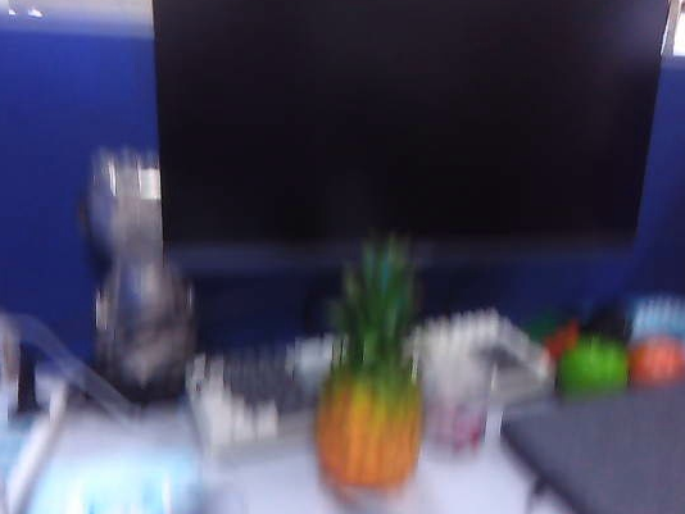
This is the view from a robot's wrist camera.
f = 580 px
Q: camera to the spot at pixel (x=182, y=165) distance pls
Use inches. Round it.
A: Approximately 24 inches.
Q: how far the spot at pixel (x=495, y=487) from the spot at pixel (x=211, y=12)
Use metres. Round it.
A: I get 0.54 metres.
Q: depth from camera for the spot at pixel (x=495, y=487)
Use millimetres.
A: The depth is 544 millimetres.
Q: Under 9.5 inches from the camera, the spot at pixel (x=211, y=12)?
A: no
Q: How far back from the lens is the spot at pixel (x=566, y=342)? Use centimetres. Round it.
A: Depth: 75 centimetres.
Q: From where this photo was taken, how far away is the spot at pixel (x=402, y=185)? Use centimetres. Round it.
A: Maybe 69 centimetres.
